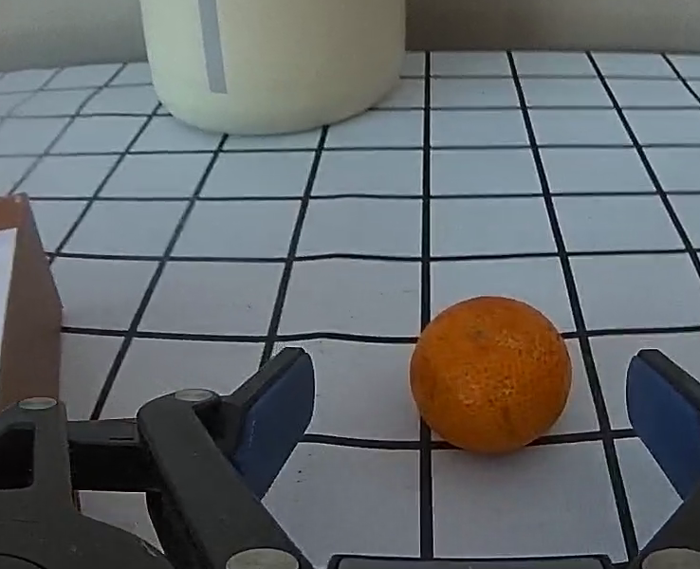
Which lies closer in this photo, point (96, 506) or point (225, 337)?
point (96, 506)

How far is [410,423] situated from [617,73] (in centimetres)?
26.6

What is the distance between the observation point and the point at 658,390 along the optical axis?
11.4 cm

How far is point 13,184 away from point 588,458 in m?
0.273

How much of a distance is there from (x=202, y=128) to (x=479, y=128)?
13.1 cm

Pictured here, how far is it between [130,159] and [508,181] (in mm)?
172

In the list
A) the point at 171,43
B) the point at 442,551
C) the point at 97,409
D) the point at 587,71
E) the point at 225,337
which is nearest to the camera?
the point at 442,551

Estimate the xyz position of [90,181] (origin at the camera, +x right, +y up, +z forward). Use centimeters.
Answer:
(-11.8, 4.3, 30.4)

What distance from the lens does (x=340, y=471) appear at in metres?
0.178

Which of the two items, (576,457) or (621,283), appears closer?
(576,457)

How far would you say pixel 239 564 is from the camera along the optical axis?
0.068m

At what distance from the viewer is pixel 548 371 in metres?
0.162

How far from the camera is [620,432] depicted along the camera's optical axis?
176 millimetres

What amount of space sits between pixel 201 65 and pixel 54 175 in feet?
0.288

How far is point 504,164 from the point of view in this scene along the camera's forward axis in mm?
291

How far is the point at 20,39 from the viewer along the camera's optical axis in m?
0.457

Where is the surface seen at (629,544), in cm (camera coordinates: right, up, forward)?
(6.2, -6.3, 14.9)

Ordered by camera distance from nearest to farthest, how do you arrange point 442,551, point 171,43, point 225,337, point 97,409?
1. point 442,551
2. point 97,409
3. point 225,337
4. point 171,43

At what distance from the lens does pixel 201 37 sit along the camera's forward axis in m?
0.292

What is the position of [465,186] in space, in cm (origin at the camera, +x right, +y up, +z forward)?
(4.6, 3.9, 27.8)

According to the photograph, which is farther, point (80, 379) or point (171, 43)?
point (171, 43)

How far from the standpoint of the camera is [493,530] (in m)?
0.159

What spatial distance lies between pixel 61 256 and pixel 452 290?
0.491 feet
